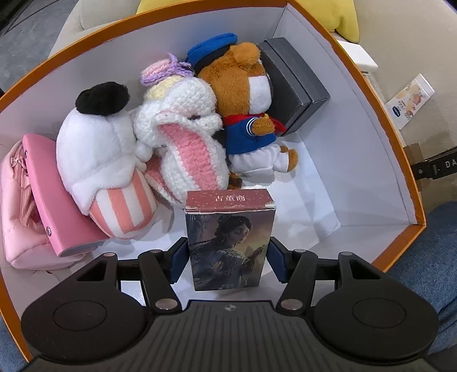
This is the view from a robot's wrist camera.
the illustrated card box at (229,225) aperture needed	5 centimeters
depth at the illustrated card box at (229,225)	11 centimeters
